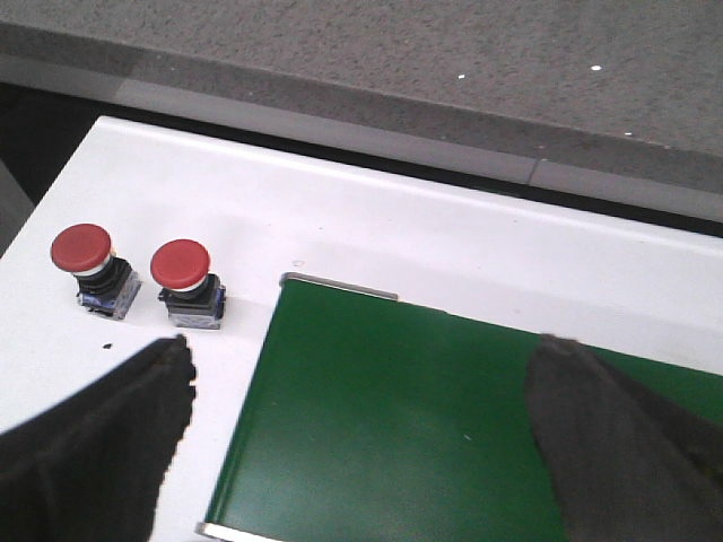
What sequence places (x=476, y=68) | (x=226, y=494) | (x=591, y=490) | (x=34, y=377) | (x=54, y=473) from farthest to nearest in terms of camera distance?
(x=476, y=68) > (x=34, y=377) > (x=226, y=494) > (x=591, y=490) > (x=54, y=473)

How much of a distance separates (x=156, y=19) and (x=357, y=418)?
0.37 meters

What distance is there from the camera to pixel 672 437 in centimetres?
7.2

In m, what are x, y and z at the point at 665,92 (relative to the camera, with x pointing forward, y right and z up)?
(0.453, 0.246, 0.125)

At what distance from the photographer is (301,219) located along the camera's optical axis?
0.48 metres

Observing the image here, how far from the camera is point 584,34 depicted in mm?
491

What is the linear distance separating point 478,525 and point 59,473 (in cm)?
27.3

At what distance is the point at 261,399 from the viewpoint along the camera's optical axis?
323 millimetres

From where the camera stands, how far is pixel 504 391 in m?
0.33

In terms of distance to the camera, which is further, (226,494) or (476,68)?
(476,68)

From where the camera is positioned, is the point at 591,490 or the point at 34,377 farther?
the point at 34,377

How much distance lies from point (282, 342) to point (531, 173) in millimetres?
272

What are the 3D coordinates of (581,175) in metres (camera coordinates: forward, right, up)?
(0.471, 0.185, 0.059)

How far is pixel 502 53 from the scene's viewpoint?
47.1 centimetres

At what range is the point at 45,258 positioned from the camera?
1.460 feet

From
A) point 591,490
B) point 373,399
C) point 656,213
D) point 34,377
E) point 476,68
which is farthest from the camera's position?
point 656,213

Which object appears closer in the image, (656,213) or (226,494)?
(226,494)

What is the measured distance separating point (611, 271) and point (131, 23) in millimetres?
453

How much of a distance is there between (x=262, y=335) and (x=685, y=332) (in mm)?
325

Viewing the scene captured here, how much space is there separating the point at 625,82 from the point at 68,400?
48.2 cm

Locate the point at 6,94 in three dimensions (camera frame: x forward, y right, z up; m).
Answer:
(0.557, -0.356, 0.151)

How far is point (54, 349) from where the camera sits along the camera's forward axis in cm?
40.2

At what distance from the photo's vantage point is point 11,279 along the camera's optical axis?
432mm
